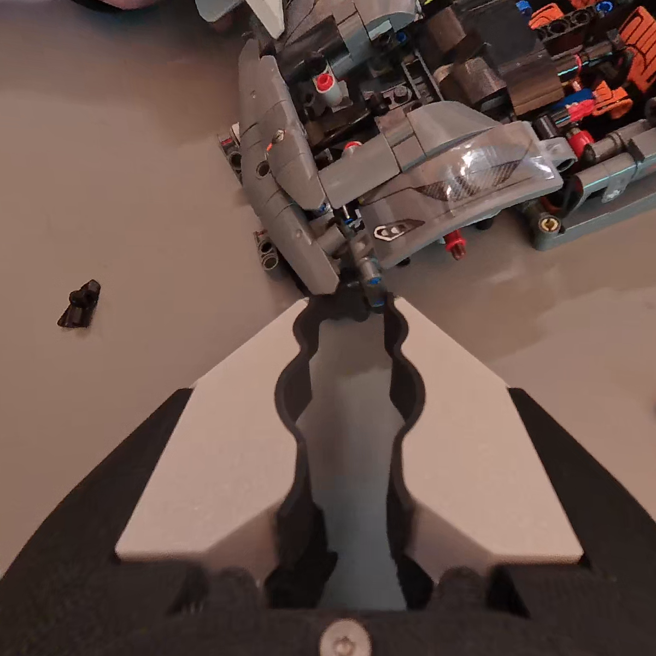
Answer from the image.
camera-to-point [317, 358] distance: 6.6 inches
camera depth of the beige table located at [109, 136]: 9.1 inches
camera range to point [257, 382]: 3.8 inches
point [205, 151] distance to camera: 8.4 inches
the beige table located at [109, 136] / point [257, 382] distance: 7.7 inches
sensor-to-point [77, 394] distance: 7.3 inches
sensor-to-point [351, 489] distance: 5.8 inches
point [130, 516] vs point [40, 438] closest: point [130, 516]
